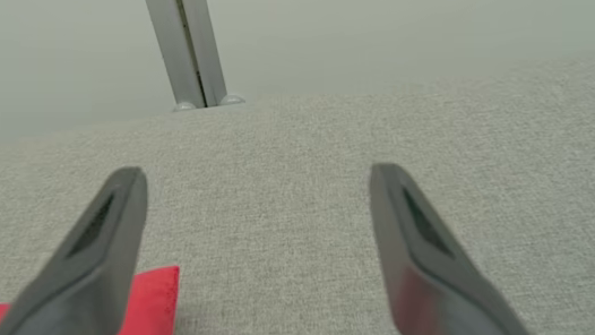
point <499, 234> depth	28.0cm
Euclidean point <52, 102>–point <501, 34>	61.7cm
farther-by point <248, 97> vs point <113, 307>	69.5cm
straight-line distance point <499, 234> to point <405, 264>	20.7cm
